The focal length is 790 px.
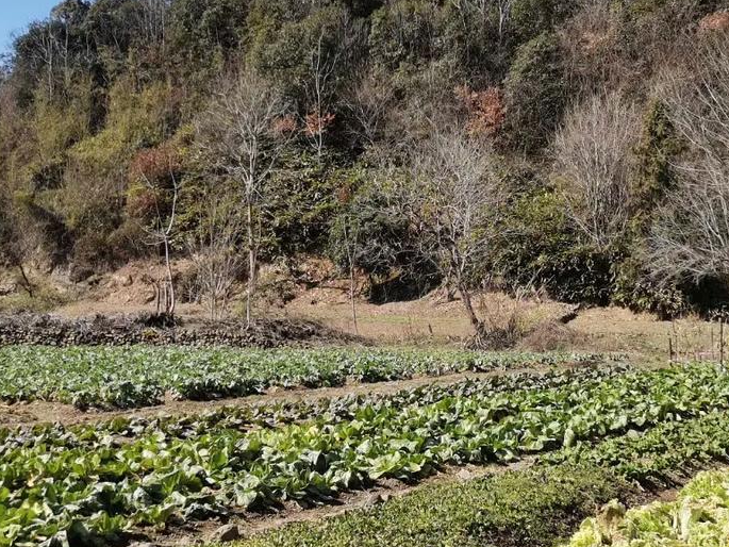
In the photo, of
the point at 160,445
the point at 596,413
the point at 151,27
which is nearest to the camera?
the point at 160,445

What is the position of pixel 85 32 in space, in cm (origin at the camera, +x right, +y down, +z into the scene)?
(-2001, -1742, 5660)

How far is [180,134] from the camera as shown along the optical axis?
44612 millimetres

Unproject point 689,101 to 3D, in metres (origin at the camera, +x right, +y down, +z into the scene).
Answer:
(13.36, -7.08, 31.34)

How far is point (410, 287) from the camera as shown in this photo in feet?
113

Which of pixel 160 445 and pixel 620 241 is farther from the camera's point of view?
pixel 620 241

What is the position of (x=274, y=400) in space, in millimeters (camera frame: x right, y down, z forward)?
(-1596, 2243, 14374)

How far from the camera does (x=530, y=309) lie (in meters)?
29.6

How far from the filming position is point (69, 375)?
1596 centimetres

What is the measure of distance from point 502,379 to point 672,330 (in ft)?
45.0

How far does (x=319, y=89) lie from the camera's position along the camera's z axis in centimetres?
4146

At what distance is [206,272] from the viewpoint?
31604mm

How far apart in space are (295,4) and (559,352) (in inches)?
1333

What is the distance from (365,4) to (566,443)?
4243 centimetres

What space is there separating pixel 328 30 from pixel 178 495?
39876mm

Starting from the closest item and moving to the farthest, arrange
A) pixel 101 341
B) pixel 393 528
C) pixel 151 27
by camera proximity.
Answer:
pixel 393 528
pixel 101 341
pixel 151 27

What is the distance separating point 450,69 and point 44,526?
3748cm

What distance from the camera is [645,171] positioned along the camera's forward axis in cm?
3057

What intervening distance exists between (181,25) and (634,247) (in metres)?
34.8

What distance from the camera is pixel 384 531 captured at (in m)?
6.54

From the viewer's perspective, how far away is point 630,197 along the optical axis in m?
30.8

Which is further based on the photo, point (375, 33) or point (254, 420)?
point (375, 33)
